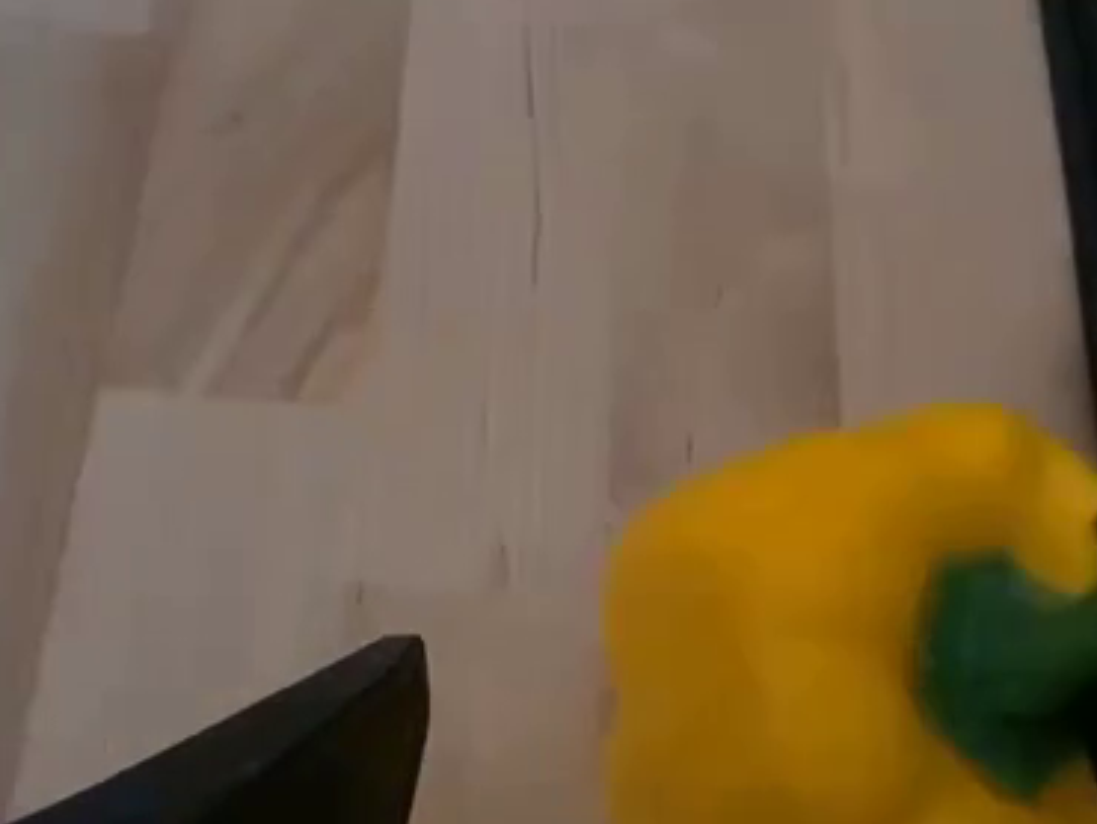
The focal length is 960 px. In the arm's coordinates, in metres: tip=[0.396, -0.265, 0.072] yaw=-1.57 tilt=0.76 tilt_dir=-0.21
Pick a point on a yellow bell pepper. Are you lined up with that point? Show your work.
Yellow bell pepper: pixel (864, 763)
Going straight down, the gripper lands at: (766, 686)
Gap right in the image ≈ 0.007 m
Gap up in the image ≈ -0.010 m
Image right, in the arm's axes = (cos(yaw), sin(yaw)) = (cos(-1.57), sin(-1.57)) = (0.001, -1.000)
Image up, in the arm's axes = (-sin(yaw), cos(yaw)) = (1.000, 0.001)
Move = gap right · image right + gap up · image up = 0.007 · (0.001, -1.000) + (-0.010) · (1.000, 0.001) = (-0.010, -0.007) m
Target = tip + move = (0.396, -0.265) + (-0.010, -0.007) = (0.386, -0.272) m
Length of the move = √((-0.010)² + (-0.007)²) = 0.012 m
Lined up (within 0.02 m)? 0.012 < 0.02, so yes
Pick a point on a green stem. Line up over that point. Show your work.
Green stem: pixel (1024, 644)
Going straight down, the gripper lands at: (766, 686)
Gap right in the image ≈ 0.024 m
Gap up in the image ≈ 0.002 m
Image right, in the arm's axes = (cos(yaw), sin(yaw)) = (cos(-1.57), sin(-1.57)) = (0.001, -1.000)
Image up, in the arm's axes = (-sin(yaw), cos(yaw)) = (1.000, 0.001)
Move = gap right · image right + gap up · image up = 0.024 · (0.001, -1.000) + 0.002 · (1.000, 0.001) = (0.002, -0.024) m
Target = tip + move = (0.396, -0.265) + (0.002, -0.024) = (0.398, -0.289) m
Length of the move = √(0.002² + (-0.024)²) = 0.024 m
Already lined up (within 0.02 m)? 0.024 ≥ 0.02, so no
